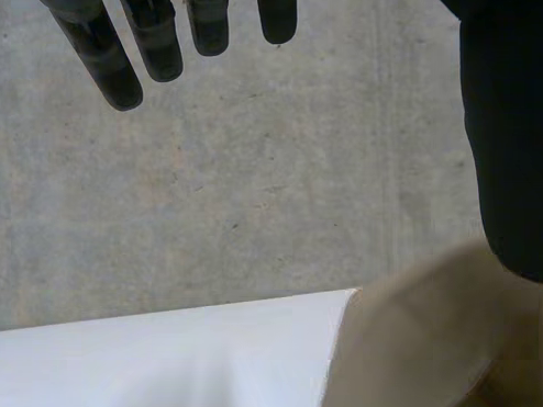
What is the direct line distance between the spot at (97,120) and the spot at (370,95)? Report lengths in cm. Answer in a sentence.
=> The spot at (97,120) and the spot at (370,95) sit about 33.7 centimetres from each other.
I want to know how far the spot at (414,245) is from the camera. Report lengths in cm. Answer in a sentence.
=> Along the camera's viewing axis, the spot at (414,245) is 57.8 centimetres out.
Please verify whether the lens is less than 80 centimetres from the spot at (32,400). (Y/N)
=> Y
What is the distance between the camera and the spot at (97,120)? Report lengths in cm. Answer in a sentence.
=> Seen from the camera, the spot at (97,120) lies at a depth of 52.2 centimetres.
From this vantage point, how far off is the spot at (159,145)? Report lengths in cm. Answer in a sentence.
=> From the lens, the spot at (159,145) is about 53.2 centimetres away.
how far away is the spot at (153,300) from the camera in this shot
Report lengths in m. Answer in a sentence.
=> The spot at (153,300) appears at a camera distance of 0.553 metres.
